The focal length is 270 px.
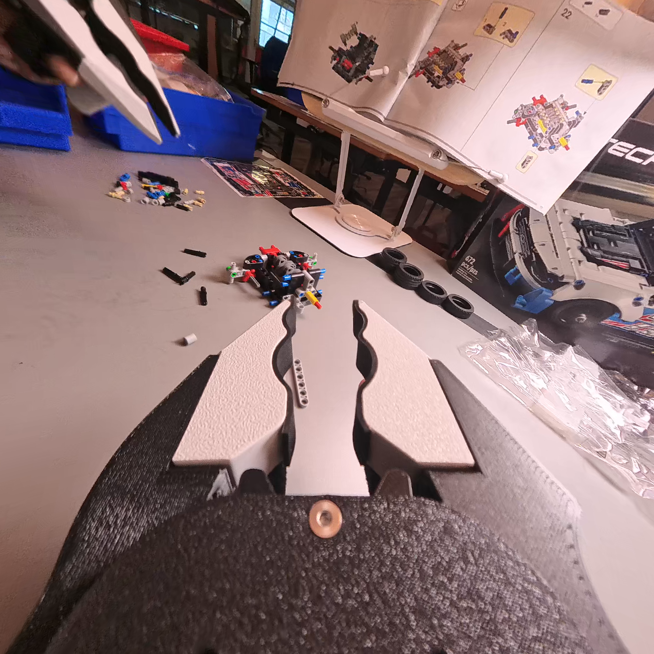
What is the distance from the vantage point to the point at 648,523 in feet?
0.773

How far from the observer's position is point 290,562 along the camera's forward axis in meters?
0.044

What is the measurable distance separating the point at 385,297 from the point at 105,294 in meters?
0.308

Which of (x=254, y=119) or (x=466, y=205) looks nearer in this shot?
(x=254, y=119)

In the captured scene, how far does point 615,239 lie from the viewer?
0.338 metres

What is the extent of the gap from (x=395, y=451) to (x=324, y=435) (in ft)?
0.496

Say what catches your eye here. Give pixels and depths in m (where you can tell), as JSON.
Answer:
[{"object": "small grey bush", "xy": [190, 339], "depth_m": 0.226}, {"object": "plastic bag", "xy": [566, 389], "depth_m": 0.319}, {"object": "partly built lego assembly", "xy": [279, 272]}, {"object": "sticker sheet", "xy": [262, 180], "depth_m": 0.570}, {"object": "instruction booklet", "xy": [460, 71], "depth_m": 0.336}, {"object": "grey holed beam", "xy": [300, 382], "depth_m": 0.231}]

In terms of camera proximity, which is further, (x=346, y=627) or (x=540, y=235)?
(x=540, y=235)

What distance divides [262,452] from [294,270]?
257 millimetres

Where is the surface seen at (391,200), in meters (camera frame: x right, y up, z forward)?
(0.530, 1.044, 2.264)

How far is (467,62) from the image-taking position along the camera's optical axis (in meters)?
0.333

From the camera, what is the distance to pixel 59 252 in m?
0.261

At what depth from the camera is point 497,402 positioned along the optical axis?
29.2cm

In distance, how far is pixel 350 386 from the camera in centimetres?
24.8

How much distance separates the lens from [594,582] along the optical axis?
18.7 cm

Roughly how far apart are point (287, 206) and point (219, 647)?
0.549 m

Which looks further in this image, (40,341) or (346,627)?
(40,341)

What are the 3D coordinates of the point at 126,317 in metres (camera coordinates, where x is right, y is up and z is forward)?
(-0.168, 0.008, 0.230)
